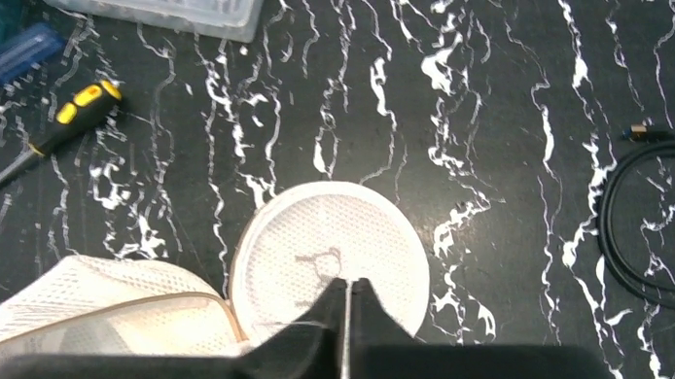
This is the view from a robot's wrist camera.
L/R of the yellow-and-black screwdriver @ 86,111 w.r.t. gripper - left
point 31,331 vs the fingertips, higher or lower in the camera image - lower
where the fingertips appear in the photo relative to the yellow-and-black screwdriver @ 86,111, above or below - below
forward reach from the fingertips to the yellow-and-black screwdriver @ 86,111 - 22 cm
